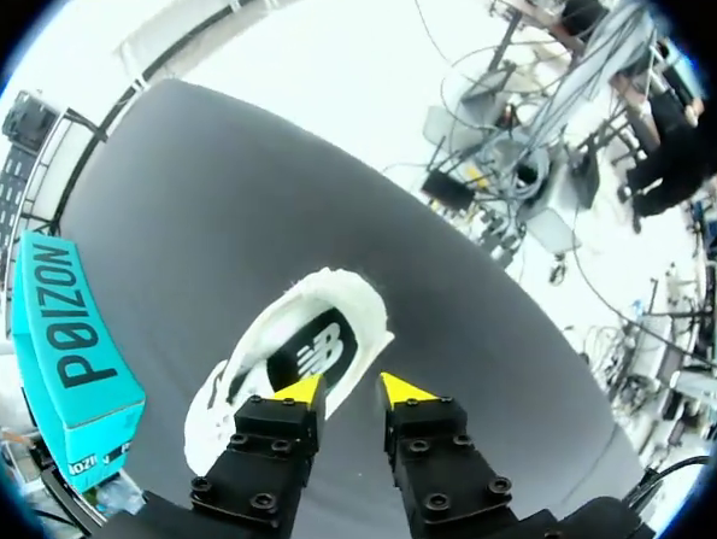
**Question:** Where along the depth axis is the surface at (260, 229), counting from the camera? No need to be exact.
**Answer:** Looks like 26 centimeters.

**Question:** Which is closer: the shoe near (291, 346), the surface at (342, 69)?
**Answer:** the shoe near (291, 346)

**Question:** Quick one: depth of the surface at (236, 392)? No need to be exact.
**Answer:** The surface at (236, 392) sits about 16 centimeters away.

**Question:** the depth at the surface at (210, 168)? No need to be exact.
**Answer:** I'd estimate 27 centimeters.

**Question:** how far away is the surface at (251, 156) from the camera in this shot
No need to be exact.
**Answer:** The camera is 27 centimeters from the surface at (251, 156).

**Question:** Find out if the surface at (545, 209) is farther than 50 centimeters from the camera
**Answer:** yes

**Question:** How far does the surface at (236, 392) sit from the shoe near (291, 346)? No need to be exact.
**Answer:** That's roughly 6 centimeters.

